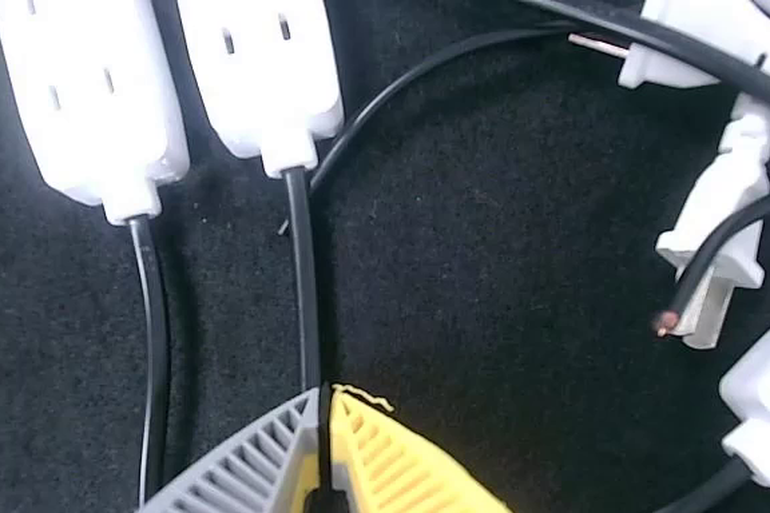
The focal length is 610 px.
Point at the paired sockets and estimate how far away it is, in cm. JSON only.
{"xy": [269, 67], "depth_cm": 12.4}
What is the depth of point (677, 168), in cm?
13.7
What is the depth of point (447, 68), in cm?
14.2
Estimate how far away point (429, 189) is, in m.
0.139
